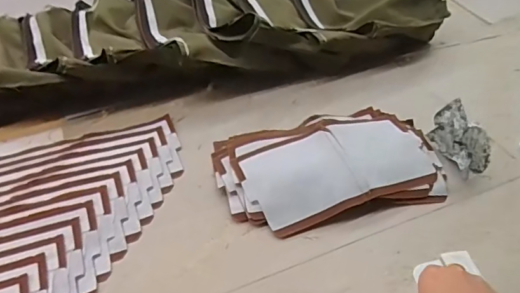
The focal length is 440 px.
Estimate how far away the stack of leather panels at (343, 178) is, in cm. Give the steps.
Endpoints: (226, 195), (433, 147)
Real size ≈ 27.0 cm
Apparent size = √((433 − 226)² + (195 − 147)²) = 212 px
Distance from the camera = focal length × real size ÷ apparent size = 440 × 27.0 ÷ 212 = 56.0 cm
